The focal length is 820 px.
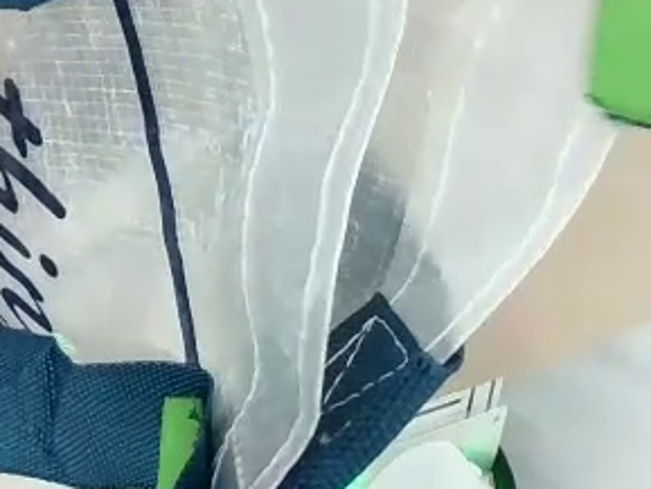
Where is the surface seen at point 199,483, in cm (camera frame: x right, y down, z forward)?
(-1.8, 3.6, 11.7)

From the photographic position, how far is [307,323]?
11.3 centimetres

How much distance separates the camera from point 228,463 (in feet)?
0.383

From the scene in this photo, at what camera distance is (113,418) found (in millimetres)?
145

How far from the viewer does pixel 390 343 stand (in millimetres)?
123

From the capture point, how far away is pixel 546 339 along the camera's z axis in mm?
676

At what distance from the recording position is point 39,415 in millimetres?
147

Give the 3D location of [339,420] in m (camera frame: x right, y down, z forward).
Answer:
(0.002, 0.025, 0.117)

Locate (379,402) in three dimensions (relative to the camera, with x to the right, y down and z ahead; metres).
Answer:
(0.008, 0.023, 0.119)

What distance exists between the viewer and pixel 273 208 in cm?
11.2

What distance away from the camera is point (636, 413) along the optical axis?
86.3cm

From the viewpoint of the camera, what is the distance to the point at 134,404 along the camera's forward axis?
0.143 meters
